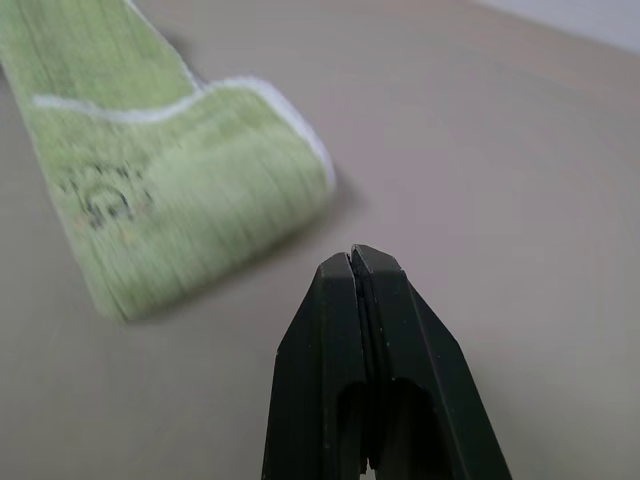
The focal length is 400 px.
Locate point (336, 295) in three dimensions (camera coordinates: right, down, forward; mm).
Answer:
(4, 10, 71)

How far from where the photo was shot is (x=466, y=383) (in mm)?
61

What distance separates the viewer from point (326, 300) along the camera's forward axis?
70 mm

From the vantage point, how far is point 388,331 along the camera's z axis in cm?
6.4

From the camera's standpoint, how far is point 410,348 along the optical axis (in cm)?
6.2

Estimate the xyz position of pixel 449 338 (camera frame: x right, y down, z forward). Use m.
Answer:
(0.023, 0.017, 0.068)

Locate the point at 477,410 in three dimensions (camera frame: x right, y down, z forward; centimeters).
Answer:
(2.4, 2.5, 5.8)

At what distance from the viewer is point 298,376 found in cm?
6.1

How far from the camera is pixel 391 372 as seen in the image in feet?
0.192

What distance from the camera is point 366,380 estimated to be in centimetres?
5.8

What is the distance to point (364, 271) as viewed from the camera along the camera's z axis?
0.256ft

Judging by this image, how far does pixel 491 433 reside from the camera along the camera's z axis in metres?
0.056
